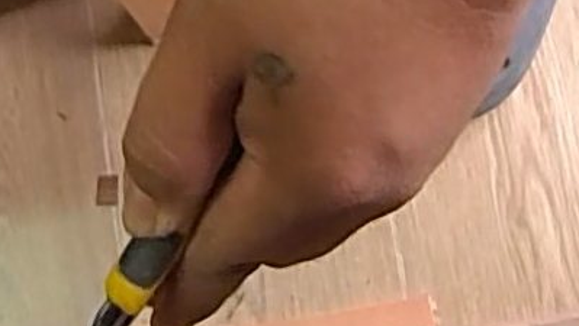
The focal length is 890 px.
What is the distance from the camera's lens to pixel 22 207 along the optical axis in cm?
67.4

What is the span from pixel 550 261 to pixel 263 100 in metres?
0.471

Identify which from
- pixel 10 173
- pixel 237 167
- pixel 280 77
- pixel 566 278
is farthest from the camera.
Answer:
pixel 10 173

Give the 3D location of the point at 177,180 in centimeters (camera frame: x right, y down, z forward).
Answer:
(-2.6, 0.4, 21.3)

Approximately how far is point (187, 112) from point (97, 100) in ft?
1.640

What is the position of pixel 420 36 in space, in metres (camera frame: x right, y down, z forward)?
(0.029, -0.028, 0.197)

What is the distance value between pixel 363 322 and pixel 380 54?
1.483 feet

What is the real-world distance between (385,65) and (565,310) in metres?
0.467

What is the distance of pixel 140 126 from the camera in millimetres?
210

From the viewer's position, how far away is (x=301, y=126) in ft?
0.649

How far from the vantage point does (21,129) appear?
2.258 feet

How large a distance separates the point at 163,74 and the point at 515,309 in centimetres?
46.8

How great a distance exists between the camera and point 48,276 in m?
0.662

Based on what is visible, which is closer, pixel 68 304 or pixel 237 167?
pixel 237 167

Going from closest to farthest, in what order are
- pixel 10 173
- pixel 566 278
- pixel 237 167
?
pixel 237 167, pixel 566 278, pixel 10 173

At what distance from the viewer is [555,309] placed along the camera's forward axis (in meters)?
0.612

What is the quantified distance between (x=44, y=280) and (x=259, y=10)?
1.674ft

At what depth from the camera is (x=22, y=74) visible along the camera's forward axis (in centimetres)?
69.6

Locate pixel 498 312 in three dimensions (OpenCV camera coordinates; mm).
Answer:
(148, 106, 617)

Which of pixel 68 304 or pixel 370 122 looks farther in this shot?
pixel 68 304

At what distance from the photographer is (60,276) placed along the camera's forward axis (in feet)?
2.172

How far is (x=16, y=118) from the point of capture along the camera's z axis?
0.690 metres

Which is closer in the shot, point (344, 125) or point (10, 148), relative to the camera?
point (344, 125)
